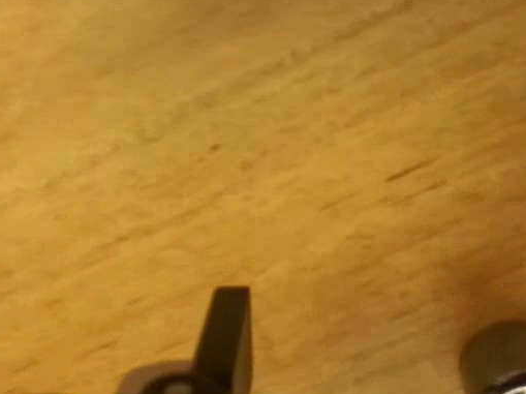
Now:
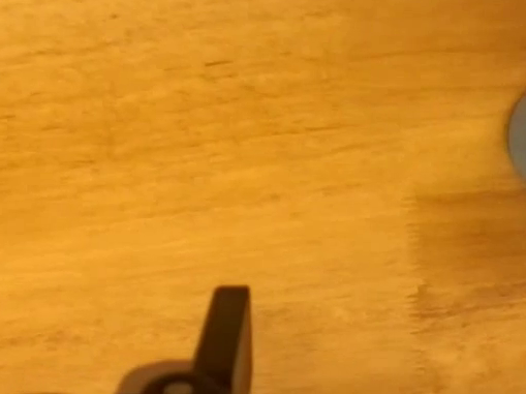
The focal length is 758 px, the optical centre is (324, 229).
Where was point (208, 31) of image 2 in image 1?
[377, 124]
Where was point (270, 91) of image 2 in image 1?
[514, 193]
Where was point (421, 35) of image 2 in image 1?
out of view
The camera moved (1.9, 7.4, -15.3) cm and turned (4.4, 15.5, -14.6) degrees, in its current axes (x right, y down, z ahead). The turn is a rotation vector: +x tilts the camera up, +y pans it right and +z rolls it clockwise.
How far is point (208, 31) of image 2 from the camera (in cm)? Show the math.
In image 1: (377, 124)
Lens distortion: small
Without the rotation = (377, 124) rotated by (-4.4, -15.5, 14.6) degrees = (190, 172)
Disparity in y = 172 - 31 = 141 px
Pixels from centre = 172 - 229 = -57 px
Depth = (focal length * move down - pixels from centre * move ahead) / disparity = (758 * 7.4 - (-57) * (-15.3)) / 141 = (5609.2 - 872.1) / 141 = 4737.1 / 141 = 33.6 cm
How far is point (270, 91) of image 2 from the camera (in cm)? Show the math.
In image 1: (514, 193)
Lens distortion: small
Without the rotation = (514, 193) rotated by (-4.4, -15.5, 14.6) degrees = (303, 273)
Disparity in y = 273 - 91 = 182 px
Pixels from centre = 273 - 229 = 44 px
Depth = (focal length * move down - pixels from centre * move ahead) / disparity = (758 * 7.4 - 44 * (-15.3)) / 182 = (5609.2 - (-673.2)) / 182 = 6282.4 / 182 = 34.5 cm
